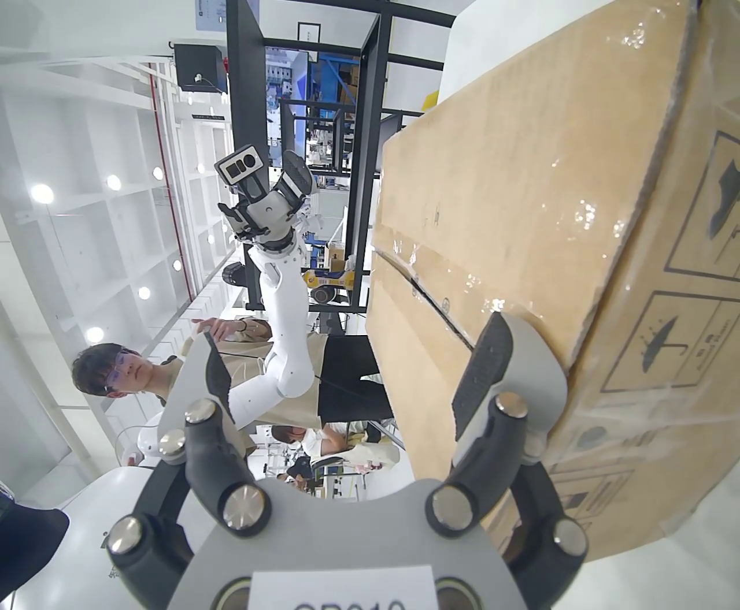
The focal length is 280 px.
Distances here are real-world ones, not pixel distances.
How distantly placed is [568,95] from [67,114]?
518.7 centimetres

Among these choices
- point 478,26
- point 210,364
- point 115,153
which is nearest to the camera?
point 210,364

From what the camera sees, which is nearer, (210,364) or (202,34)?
(210,364)

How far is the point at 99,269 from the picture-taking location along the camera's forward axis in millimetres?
3818

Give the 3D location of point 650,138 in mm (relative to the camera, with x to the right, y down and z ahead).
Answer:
(62, -36, 53)

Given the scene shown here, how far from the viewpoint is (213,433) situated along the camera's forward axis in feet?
0.230

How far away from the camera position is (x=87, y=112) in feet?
10.600

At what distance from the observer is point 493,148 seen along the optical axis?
110 millimetres

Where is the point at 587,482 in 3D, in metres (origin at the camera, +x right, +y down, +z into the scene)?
(0.084, 0.066, 0.099)

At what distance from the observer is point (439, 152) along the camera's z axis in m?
0.163

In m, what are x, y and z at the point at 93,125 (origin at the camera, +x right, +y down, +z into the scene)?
(-3.517, -2.393, 3.357)

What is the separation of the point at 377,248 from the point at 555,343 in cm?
25.7

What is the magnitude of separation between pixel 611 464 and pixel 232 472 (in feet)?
0.412

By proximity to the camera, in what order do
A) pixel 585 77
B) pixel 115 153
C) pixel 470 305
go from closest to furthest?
pixel 585 77 < pixel 470 305 < pixel 115 153

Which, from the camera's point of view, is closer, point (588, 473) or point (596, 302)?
point (596, 302)

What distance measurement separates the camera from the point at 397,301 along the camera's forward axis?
0.821 feet

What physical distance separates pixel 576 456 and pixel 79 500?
63.1 centimetres

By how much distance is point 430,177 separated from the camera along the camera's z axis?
176 mm

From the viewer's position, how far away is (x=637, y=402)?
0.078m

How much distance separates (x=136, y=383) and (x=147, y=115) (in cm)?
523.5

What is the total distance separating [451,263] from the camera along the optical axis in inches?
5.93

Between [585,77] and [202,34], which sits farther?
[202,34]

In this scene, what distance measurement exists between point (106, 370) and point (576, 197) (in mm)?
1348
